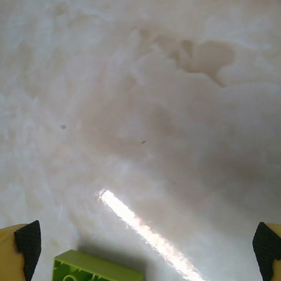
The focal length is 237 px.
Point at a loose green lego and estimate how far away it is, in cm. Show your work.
Pixel: (96, 273)
Endpoints: (53, 269), (134, 269)
Span in the image = 134 - 53 = 81 px
Actual span: about 5.8 cm
Distance from the camera = focal length * actual span / span in the image = 237 * 5.8 / 81 = 17.0 cm
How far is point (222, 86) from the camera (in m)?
0.15
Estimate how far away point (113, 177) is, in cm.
18.1
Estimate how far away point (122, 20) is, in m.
0.19
